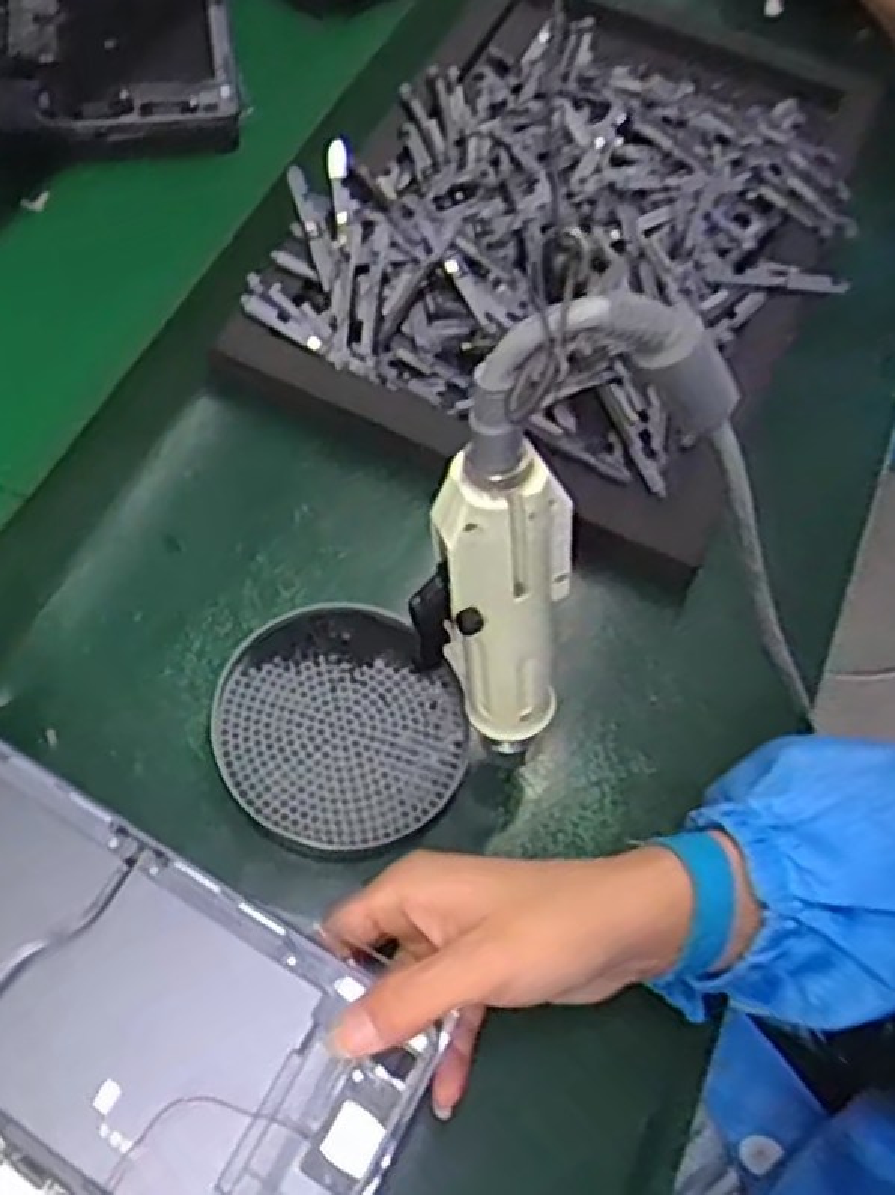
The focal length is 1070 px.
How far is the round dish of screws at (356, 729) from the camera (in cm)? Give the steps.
Endpoints: (208, 729), (470, 731)
Physical span ≈ 12.0 cm
Span in the image = √((470 − 208)² + (731 − 729)²) = 262 px
Distance from the camera = focal length × physical span / span in the image = 1070 × 12.0 / 262 = 49.0 cm
